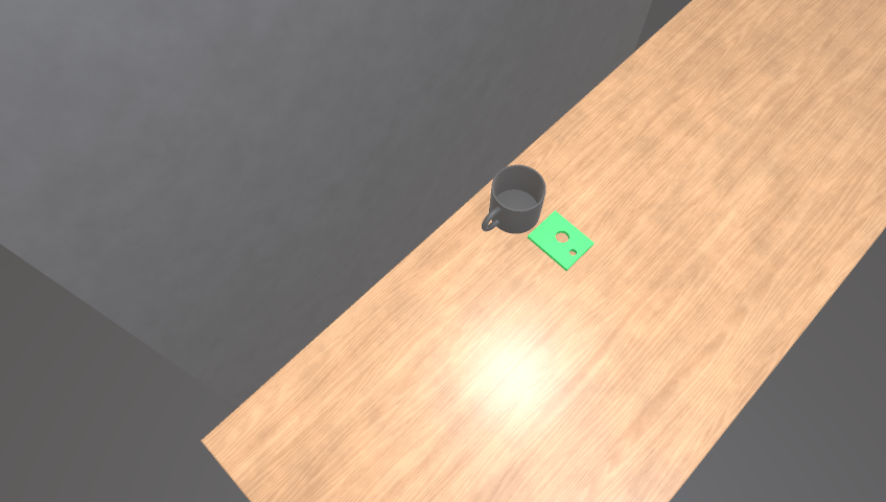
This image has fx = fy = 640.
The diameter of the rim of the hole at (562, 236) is 23 mm.
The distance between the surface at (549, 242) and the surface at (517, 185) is 116 mm.
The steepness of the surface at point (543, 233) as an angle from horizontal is 0°.
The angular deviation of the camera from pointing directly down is 25°.
